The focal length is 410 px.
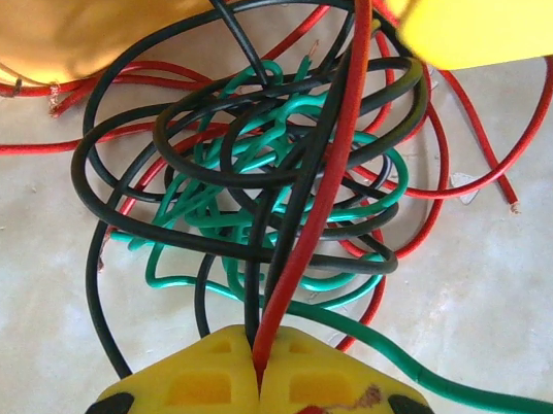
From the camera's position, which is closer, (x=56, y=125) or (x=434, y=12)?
(x=434, y=12)

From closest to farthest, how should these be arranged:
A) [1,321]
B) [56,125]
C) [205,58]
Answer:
[1,321]
[56,125]
[205,58]

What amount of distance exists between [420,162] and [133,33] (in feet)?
0.400

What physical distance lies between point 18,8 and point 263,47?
9.6 centimetres

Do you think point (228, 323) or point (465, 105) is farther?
point (465, 105)

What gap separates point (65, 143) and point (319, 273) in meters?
0.103

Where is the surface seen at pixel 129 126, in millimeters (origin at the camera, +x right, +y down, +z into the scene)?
(-55, -30, 148)

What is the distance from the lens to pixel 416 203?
163mm

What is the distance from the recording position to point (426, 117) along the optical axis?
176mm

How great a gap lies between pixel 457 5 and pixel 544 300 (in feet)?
0.431

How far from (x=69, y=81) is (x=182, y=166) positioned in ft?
0.294

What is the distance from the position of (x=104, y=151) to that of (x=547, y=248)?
178 mm

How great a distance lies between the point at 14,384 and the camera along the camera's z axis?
0.118 metres

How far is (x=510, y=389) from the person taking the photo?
147 mm

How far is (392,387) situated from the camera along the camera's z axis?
6.9cm

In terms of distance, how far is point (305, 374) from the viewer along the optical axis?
0.227 feet

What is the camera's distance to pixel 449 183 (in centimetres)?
16.9

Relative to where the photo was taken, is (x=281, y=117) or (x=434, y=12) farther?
(x=281, y=117)

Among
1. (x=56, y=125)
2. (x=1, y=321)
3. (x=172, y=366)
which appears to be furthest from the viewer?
(x=56, y=125)

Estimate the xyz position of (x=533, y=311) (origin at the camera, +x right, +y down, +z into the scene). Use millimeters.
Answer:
(98, 40, 158)

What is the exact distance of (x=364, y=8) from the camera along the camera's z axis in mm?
77

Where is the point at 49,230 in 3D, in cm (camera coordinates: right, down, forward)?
(-7.8, 0.8, 13.4)

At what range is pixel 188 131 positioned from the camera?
143 millimetres
